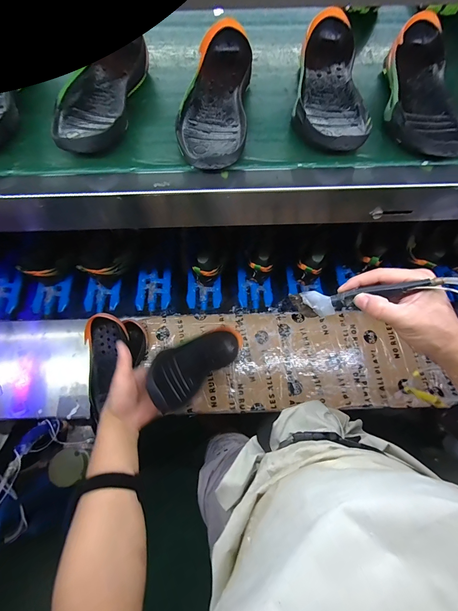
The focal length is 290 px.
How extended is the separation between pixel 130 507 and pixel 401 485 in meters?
0.32

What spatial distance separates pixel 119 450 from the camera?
0.41 meters

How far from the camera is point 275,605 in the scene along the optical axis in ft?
0.58

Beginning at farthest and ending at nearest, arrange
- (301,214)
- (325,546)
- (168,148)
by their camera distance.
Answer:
(301,214)
(168,148)
(325,546)

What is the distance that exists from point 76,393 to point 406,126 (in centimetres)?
81.0

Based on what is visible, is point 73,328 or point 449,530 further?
point 73,328

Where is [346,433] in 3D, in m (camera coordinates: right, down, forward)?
(0.174, 0.189, 0.425)

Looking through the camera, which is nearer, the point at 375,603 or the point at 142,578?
the point at 375,603

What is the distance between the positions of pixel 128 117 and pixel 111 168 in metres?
0.11

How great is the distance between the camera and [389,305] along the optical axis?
1.001 ft

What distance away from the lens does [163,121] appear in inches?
18.07

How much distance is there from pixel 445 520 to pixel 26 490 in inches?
50.62

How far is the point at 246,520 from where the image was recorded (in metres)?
0.30

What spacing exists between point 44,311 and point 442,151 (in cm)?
91.8

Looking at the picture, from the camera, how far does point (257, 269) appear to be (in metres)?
0.73

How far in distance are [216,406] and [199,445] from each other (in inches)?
19.11

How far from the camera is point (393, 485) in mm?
226

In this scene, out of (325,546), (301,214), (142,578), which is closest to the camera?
(325,546)

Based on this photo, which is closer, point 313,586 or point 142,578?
point 313,586

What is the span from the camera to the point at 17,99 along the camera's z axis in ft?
1.52

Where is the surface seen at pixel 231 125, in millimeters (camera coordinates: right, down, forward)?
(3, -267, 425)

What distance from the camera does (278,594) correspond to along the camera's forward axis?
0.18m

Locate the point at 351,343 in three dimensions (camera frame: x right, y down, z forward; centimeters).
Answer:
(30.9, 9.7, 72.4)
